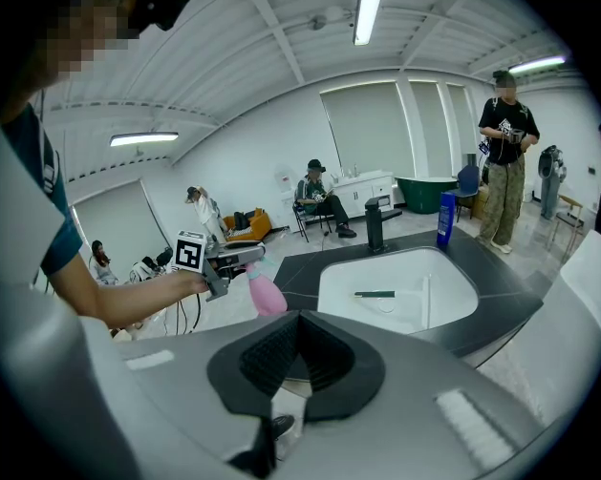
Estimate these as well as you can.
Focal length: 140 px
**How far is the spray bottle at (x=265, y=292) from me, looking through this camera?
A) 1.03 m B) 1.76 m C) 0.36 m D) 0.61 m**
C

**Which is nearest the camera out of the point at (x=248, y=177) and the point at (x=350, y=240)?
A) the point at (x=350, y=240) B) the point at (x=248, y=177)**
A

**Which of these is closer to the viewer: the point at (x=423, y=228) or the point at (x=375, y=225)?
A) the point at (x=375, y=225) B) the point at (x=423, y=228)**
A

